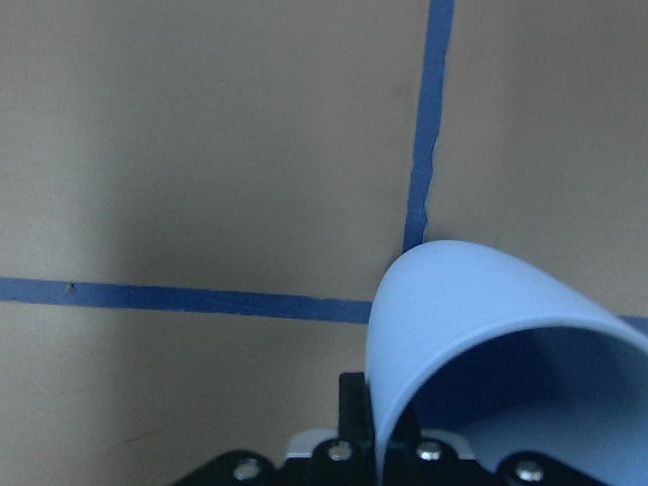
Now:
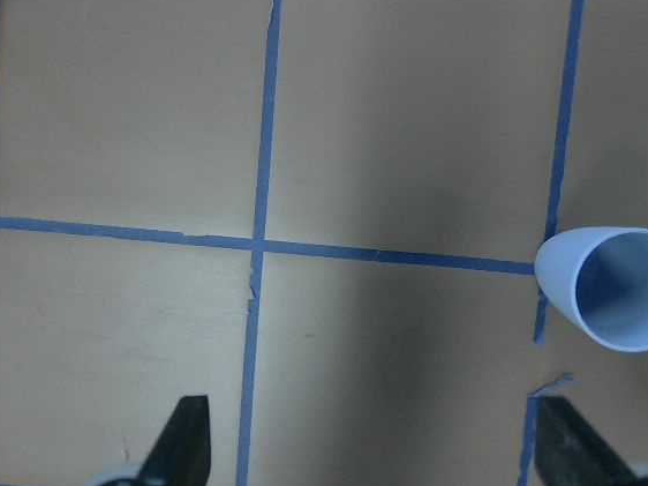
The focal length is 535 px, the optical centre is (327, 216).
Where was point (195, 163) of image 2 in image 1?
out of view
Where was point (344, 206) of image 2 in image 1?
out of view
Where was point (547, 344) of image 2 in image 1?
hidden
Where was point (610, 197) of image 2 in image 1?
[531, 172]
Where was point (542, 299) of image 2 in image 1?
hidden
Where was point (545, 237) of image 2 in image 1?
[407, 250]
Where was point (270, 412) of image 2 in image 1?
out of view
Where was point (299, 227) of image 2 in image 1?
out of view
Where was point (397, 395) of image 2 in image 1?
out of view
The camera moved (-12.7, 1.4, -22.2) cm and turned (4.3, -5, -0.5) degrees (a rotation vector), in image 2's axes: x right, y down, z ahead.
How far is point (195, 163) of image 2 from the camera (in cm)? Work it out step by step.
Match in image 1: out of view, so can't triangulate
Depth ≈ 44.6 cm
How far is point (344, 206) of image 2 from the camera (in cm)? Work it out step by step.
Match in image 1: out of view, so can't triangulate
Depth ≈ 44.4 cm
